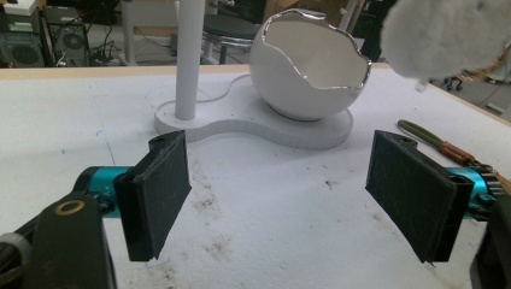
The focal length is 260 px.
> Tell me the width of the white egg-shaped bowl near [309, 65] in the real world. Answer in inches.
5.0 in
> Distance of the white post near [184, 77] relative to the white egg-shaped bowl near [309, 65] in inches?
7.1 in
